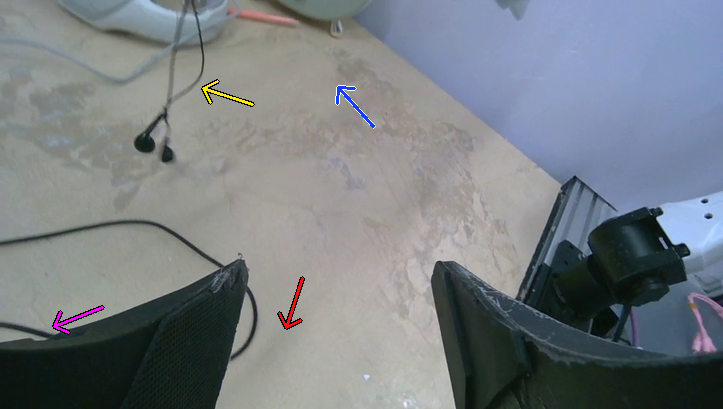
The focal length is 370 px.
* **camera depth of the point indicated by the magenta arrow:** 262 millimetres.
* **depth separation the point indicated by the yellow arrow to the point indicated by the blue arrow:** 116 millimetres.
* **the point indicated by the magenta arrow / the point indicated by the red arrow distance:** 168 millimetres.
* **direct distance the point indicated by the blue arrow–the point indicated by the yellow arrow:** 204 millimetres.
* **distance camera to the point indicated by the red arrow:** 327 millimetres.
